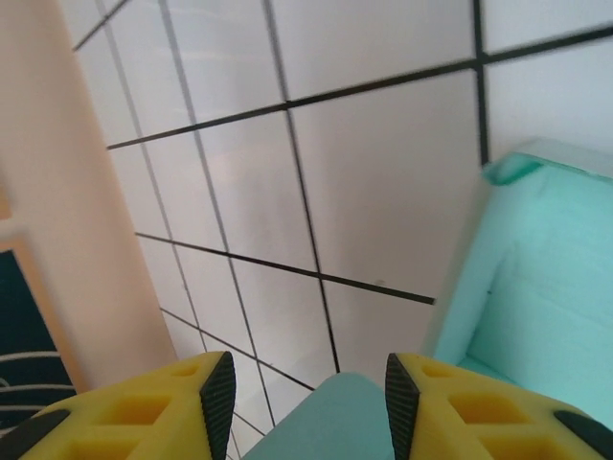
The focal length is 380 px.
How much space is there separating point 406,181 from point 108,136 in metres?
0.35

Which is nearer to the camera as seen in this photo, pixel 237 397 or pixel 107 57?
pixel 107 57

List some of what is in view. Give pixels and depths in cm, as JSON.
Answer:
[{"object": "box wall", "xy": [545, 287], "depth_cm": 13.8}]

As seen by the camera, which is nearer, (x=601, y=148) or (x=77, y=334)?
(x=601, y=148)

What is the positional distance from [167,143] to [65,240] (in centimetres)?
21.4

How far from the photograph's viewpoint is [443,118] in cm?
14.5

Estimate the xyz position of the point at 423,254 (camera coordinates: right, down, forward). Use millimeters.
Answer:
(54, 10, 172)

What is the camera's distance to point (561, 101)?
117 mm

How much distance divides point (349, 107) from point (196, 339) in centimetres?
33.3

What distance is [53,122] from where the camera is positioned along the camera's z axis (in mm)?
408

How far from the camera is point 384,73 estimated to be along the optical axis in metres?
0.15

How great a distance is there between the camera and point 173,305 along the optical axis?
0.43m

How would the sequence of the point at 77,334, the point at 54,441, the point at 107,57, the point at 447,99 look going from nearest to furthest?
the point at 54,441
the point at 447,99
the point at 107,57
the point at 77,334

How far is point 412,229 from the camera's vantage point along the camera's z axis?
6.78 inches

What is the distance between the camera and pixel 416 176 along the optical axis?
16.2 centimetres

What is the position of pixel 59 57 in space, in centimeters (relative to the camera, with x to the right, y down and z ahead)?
(-26.2, -18.7, 40.1)

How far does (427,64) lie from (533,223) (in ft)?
0.23

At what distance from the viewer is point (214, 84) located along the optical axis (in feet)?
0.78
